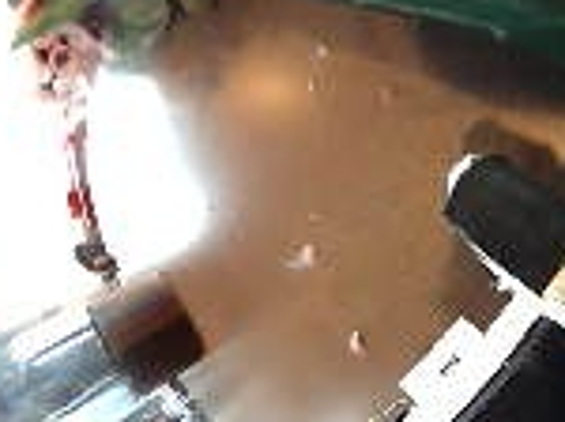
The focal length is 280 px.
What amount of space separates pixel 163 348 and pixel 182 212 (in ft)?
0.507

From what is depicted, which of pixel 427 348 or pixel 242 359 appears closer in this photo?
pixel 427 348

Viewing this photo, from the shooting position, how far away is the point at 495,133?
5.5 cm

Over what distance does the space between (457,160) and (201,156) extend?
0.451 ft

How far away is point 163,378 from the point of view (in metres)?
0.268

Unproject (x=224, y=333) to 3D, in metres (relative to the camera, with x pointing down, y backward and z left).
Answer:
(0.100, -0.228, 0.052)

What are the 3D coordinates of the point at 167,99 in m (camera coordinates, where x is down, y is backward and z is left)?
(-0.073, -0.184, 0.078)

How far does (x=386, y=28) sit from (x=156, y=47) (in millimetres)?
176

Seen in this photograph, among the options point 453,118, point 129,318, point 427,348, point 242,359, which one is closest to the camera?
point 453,118

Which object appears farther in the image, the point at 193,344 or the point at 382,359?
the point at 193,344

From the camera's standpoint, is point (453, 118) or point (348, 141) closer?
point (453, 118)

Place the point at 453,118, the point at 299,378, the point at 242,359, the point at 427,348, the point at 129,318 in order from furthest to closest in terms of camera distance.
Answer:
1. the point at 129,318
2. the point at 242,359
3. the point at 299,378
4. the point at 427,348
5. the point at 453,118

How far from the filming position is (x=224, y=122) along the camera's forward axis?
139 mm

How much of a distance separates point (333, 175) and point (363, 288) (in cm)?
4.3

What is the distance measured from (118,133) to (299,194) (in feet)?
0.902

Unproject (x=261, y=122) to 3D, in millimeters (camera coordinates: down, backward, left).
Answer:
(-36, -118, 9)

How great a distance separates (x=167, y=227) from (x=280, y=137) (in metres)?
0.171

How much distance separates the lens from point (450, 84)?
0.198 feet

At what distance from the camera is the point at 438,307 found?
7.8 cm

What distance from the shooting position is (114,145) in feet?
1.051

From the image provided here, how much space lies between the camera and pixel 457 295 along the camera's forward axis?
0.072 meters

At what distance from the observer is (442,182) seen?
0.068 metres

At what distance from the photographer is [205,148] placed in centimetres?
16.0
